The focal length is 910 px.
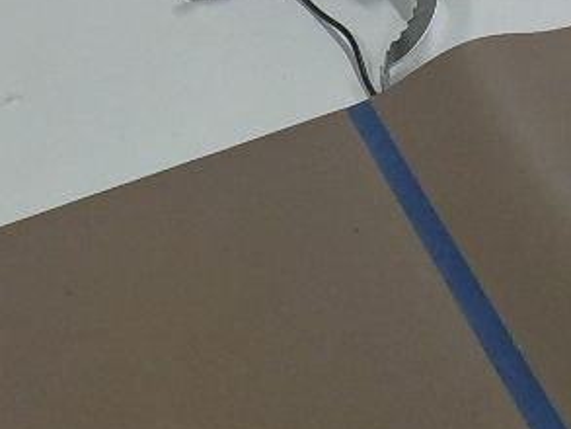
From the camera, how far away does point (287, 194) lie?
34.8cm

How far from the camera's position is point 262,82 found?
1.774 feet

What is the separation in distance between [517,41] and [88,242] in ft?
0.623

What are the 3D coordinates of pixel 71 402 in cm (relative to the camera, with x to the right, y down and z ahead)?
(-7.2, 6.3, 30.6)

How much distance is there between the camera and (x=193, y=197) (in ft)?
1.160

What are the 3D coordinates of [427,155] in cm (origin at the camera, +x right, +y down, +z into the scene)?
(5.5, -2.3, 34.8)

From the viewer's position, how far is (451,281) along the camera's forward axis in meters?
0.311

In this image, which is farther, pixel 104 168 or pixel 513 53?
pixel 104 168

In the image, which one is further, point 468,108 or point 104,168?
point 104,168

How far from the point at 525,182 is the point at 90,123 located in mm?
289

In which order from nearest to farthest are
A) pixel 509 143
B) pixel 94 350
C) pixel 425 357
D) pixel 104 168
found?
pixel 425 357, pixel 94 350, pixel 509 143, pixel 104 168

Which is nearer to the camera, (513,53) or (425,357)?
(425,357)

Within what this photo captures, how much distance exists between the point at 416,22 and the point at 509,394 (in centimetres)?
29.6

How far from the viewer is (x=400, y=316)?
0.307 metres

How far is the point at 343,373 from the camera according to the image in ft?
0.972

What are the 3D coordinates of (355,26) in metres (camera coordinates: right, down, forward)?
(0.043, -0.113, 0.560)

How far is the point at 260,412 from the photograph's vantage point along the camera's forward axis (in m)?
0.293

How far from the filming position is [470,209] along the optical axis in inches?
13.00

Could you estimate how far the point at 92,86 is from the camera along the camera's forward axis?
557 mm

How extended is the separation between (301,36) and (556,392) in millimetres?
335

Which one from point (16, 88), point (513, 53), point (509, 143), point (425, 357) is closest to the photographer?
point (425, 357)

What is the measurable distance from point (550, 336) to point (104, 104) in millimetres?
335

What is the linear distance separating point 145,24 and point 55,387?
12.88 inches
